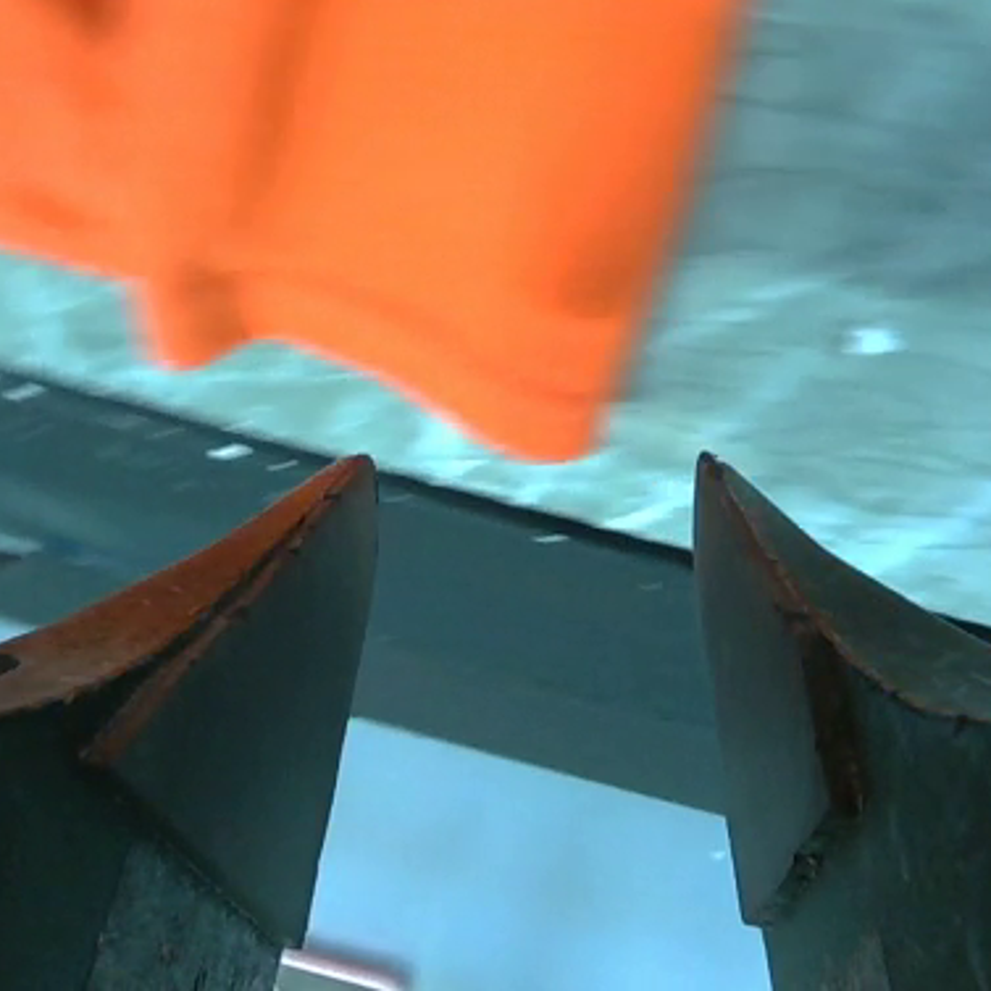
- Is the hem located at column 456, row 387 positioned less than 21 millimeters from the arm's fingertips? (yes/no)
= No.
